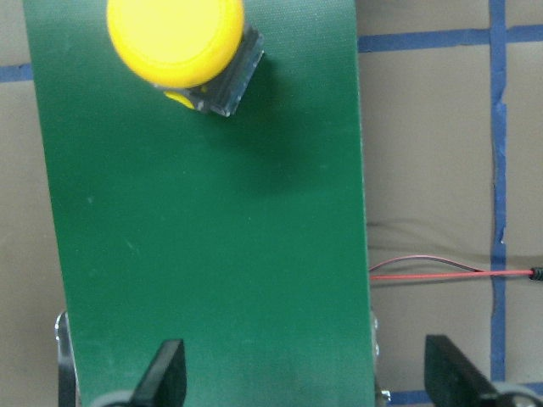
Q1. Which way is the yellow button at (176, 42) from the fingertips, left or right, and how far? (Unit: centimetres)
A1. left: 3.9 centimetres

Q2. How much higher or lower than the tool line is the yellow button at (176, 42), as seen by the wrist camera? (Unit: centimetres)
A2. up: 10.7 centimetres

